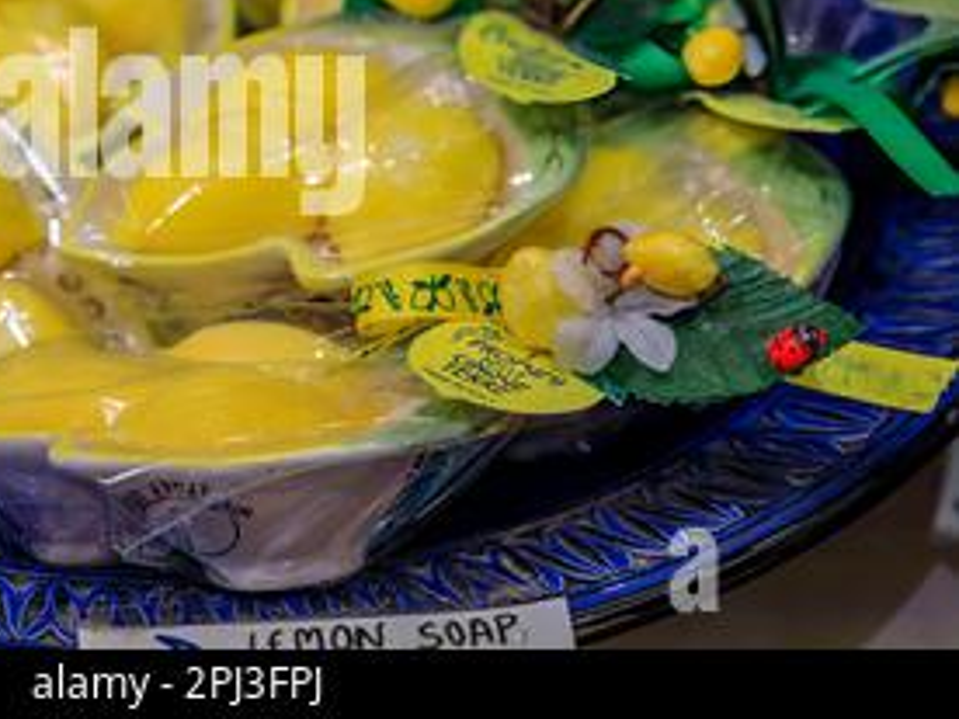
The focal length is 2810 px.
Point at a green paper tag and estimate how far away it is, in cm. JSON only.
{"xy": [495, 373], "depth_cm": 56.3}
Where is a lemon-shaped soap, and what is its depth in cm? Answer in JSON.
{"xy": [231, 415], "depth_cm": 56.7}
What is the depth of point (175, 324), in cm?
62.8
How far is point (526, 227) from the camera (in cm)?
61.9
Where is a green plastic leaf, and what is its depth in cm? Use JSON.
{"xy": [727, 338], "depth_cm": 56.7}
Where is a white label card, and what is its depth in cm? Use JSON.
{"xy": [356, 633], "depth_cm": 55.5}
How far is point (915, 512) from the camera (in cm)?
62.8
